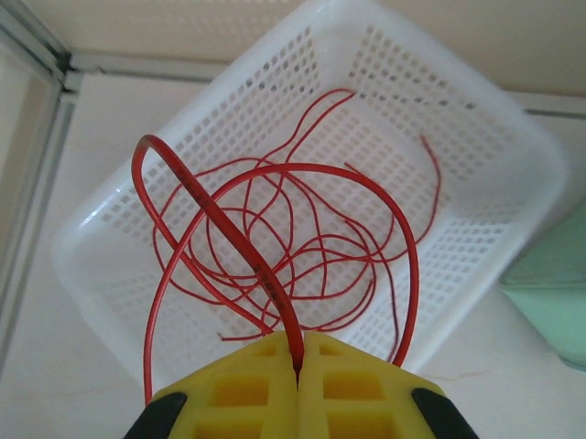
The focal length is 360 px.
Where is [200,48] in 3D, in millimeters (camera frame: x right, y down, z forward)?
(-110, -200, 421)

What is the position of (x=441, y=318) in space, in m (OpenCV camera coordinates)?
(0.107, 0.072, 0.258)

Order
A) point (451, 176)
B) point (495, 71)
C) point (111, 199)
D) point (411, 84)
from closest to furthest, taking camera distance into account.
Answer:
point (111, 199)
point (411, 84)
point (451, 176)
point (495, 71)

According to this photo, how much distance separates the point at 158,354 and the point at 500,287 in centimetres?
30.9

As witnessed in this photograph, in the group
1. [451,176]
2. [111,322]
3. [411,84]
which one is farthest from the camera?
[451,176]

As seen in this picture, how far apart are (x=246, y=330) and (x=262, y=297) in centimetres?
3.5

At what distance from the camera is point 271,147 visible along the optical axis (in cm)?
38.7

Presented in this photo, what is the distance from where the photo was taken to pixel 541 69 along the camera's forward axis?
38.6cm

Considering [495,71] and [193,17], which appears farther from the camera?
[495,71]

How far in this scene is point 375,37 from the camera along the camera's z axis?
1.069 feet

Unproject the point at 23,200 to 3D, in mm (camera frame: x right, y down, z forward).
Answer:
(-307, -21, 404)

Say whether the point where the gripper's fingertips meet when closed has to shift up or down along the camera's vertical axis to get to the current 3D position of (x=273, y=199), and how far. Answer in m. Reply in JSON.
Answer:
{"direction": "up", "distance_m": 0.054}

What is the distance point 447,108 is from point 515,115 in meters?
0.057

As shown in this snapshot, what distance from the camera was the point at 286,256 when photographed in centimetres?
36.1

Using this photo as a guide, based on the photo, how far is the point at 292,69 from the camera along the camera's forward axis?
1.138 feet

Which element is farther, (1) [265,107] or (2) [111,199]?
(1) [265,107]

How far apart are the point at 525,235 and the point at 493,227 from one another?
0.029 meters

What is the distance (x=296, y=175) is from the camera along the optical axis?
1.258ft

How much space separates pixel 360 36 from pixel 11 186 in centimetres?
41.8

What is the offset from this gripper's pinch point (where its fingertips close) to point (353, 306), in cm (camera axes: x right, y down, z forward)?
(5.8, 5.1, 25.9)

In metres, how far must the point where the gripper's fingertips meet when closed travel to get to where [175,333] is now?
0.240

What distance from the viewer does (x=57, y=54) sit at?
0.441 meters

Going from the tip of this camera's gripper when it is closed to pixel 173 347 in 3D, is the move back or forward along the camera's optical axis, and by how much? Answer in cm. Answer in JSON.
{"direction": "forward", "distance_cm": 19.2}

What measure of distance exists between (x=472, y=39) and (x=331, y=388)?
1.309 ft

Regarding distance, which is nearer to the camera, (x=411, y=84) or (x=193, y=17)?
(x=411, y=84)

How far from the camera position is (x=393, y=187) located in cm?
37.8

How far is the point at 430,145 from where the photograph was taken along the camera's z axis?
368 millimetres
